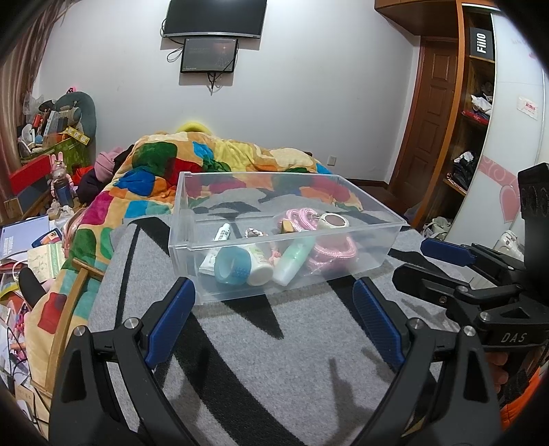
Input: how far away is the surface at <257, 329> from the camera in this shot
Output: roughly 17 centimetres
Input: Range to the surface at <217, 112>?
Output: roughly 147 centimetres
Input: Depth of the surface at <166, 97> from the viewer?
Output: roughly 126 centimetres
